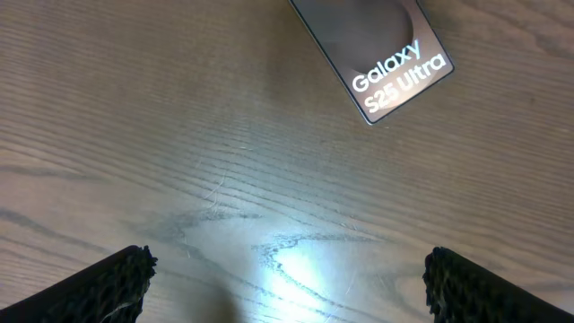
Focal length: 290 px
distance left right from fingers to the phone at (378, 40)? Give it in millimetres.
right: 68 millimetres
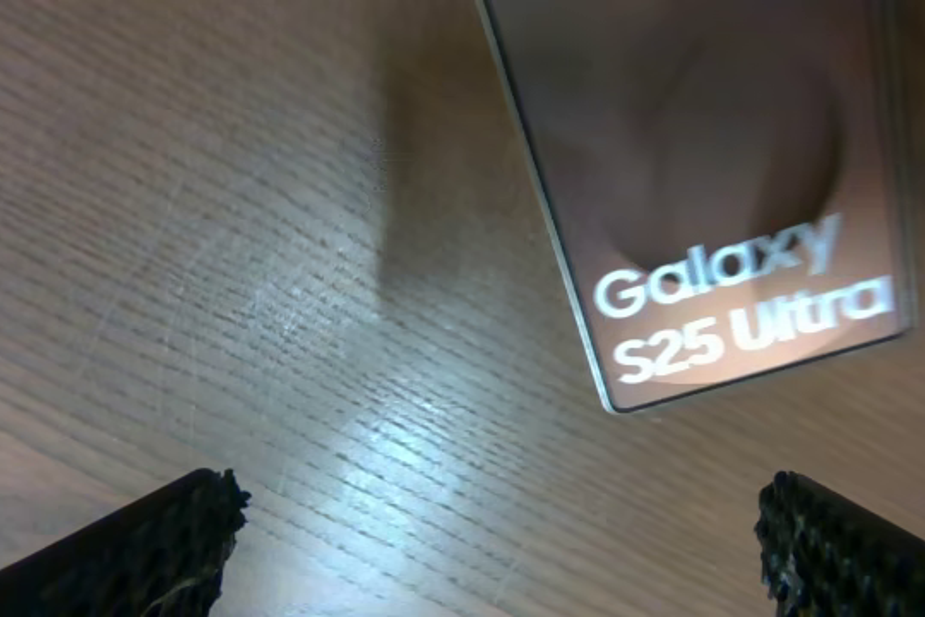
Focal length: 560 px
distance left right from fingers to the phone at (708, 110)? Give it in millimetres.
right: 46 millimetres
